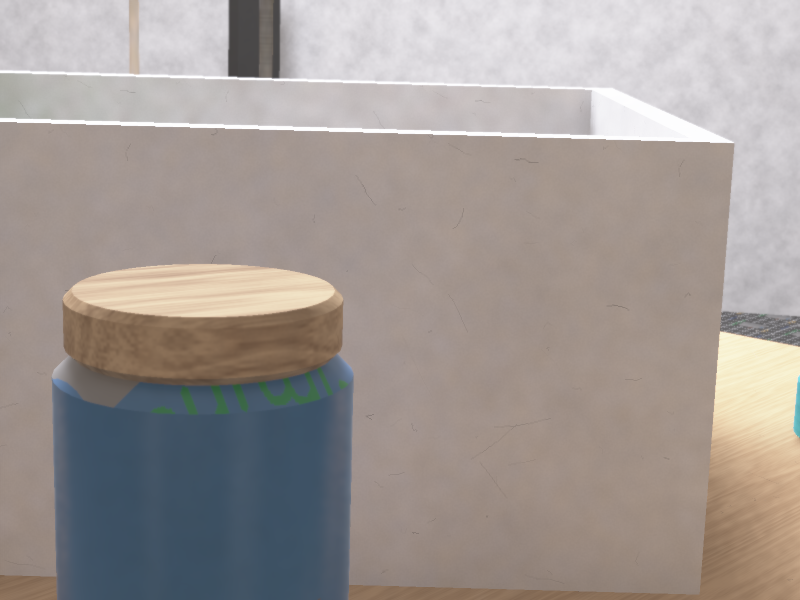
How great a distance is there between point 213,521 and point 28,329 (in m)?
0.23

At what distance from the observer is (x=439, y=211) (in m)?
0.51

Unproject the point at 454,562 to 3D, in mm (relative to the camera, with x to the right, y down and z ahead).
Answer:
(20, 98, 533)

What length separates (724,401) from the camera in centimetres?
79.8

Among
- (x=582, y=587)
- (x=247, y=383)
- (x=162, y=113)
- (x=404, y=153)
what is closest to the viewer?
(x=247, y=383)

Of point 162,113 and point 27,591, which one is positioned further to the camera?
point 162,113

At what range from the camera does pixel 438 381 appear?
519mm

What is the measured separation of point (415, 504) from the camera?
20.81 inches

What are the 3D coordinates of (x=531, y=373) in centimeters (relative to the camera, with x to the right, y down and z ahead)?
(4.8, 2.7, 51.8)

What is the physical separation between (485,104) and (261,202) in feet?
0.99

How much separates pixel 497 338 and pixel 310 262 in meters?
0.07

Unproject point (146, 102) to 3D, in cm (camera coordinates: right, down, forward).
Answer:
(-14.0, -10.9, 78.3)

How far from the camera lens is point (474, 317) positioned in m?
0.51

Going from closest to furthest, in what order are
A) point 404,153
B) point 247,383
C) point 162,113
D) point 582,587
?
point 247,383 → point 404,153 → point 582,587 → point 162,113

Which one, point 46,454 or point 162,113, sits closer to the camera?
point 46,454

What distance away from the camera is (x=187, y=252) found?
50.9cm

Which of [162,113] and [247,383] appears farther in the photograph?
[162,113]

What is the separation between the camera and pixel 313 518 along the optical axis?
12.57 inches

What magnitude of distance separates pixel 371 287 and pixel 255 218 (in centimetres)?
4.8

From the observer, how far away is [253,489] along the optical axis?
12.11 inches

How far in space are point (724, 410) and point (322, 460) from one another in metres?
0.50

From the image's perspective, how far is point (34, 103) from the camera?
0.78 metres

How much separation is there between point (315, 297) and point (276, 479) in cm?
4.3
